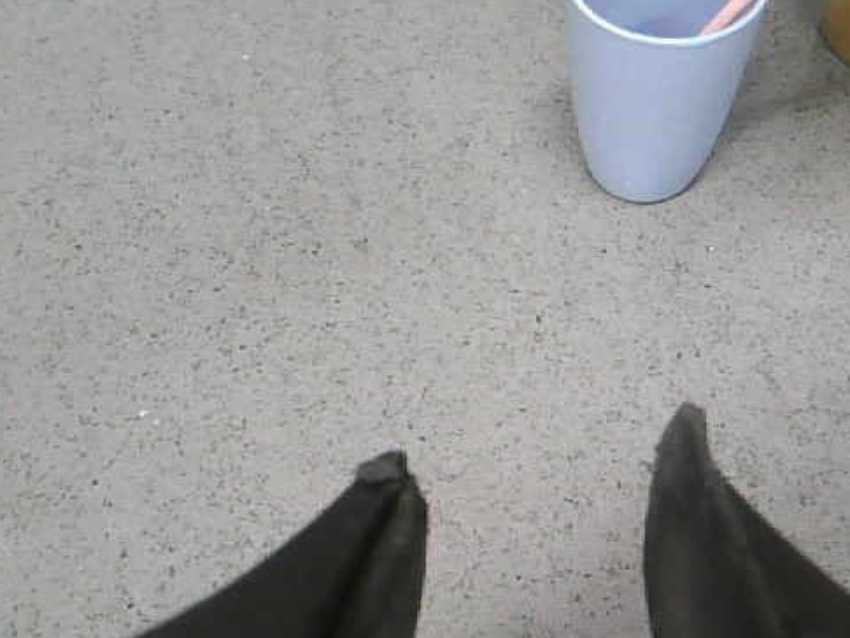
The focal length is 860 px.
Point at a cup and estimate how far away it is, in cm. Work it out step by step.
Location: (659, 86)
Edge pixels: (570, 70), (743, 70)
Apparent size = 743 - 570 = 173 px
Real size ≈ 6.9 cm
Depth = focal length * real size / apparent size = 860 * 6.9 / 173 = 34.3 cm
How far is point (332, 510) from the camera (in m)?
0.10
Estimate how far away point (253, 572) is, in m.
0.09
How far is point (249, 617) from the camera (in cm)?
7.6
